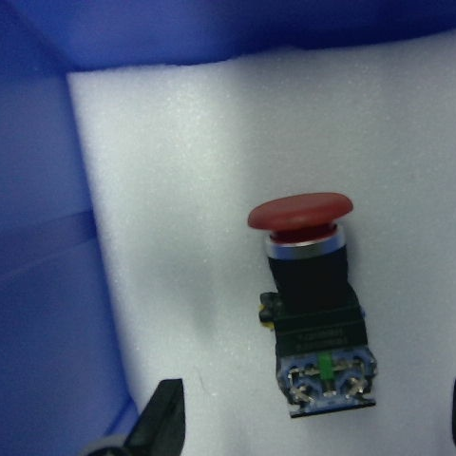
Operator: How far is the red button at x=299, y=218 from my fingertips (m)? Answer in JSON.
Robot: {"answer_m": 0.062}
